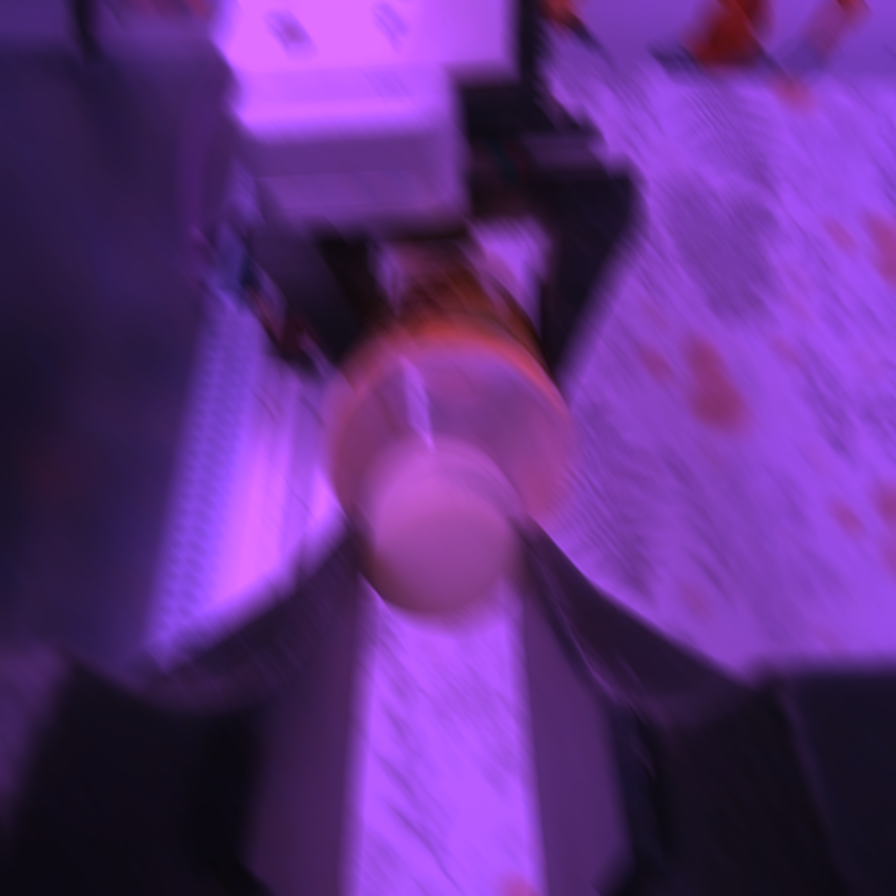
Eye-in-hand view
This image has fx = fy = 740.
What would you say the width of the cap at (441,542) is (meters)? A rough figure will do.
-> 0.03 m.
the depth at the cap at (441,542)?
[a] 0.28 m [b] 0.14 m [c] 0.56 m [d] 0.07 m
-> [b] 0.14 m
